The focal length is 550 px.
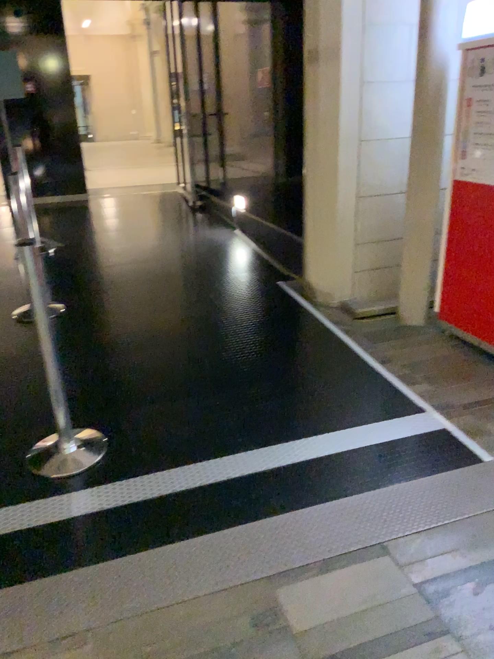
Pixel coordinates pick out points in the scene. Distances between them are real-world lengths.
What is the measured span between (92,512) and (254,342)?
1615mm

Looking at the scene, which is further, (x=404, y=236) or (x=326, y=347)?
(x=404, y=236)

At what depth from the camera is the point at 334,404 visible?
288 cm

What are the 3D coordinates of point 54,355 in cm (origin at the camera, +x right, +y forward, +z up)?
(-84, 238, -14)

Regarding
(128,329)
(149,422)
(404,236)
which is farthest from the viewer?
(404,236)

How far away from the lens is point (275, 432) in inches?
105

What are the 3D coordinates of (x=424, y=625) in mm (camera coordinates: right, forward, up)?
(554, 1692, -939)

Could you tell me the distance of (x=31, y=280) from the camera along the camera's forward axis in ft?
7.31

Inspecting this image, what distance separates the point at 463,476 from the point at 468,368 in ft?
3.66

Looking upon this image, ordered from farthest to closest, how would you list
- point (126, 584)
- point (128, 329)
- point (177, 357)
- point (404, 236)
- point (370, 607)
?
point (404, 236)
point (128, 329)
point (177, 357)
point (126, 584)
point (370, 607)

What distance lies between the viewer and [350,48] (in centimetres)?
376

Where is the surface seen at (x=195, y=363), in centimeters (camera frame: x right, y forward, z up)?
(-30, 330, -25)

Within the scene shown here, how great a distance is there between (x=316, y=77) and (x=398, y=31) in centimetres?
63

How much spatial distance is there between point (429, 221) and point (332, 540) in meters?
2.65

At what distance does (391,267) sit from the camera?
4.47m

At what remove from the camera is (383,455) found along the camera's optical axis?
8.10 feet

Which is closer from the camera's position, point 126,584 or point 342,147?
point 126,584

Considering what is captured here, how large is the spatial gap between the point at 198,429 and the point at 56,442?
2.19ft

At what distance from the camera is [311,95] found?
404 cm

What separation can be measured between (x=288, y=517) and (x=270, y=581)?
312 millimetres

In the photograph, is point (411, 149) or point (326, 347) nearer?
point (326, 347)

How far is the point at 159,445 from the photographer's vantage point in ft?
8.50

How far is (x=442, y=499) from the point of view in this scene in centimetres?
221
